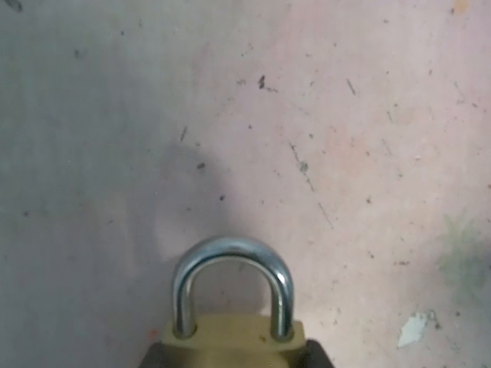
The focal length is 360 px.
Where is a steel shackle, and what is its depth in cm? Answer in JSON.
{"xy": [265, 259], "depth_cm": 8.5}
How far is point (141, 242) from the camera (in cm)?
9.6
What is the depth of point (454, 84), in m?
0.12
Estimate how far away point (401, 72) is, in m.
0.11
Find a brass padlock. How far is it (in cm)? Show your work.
Location: (236, 355)
Opposite edges: (166, 325), (304, 335)
Span in pixels = √((304 - 166)² + (335 - 325)²) = 138 px
Real span ≈ 3.4 cm
Depth = focal length × real span / span in pixels = 360 × 3.4 / 138 = 8.9 cm
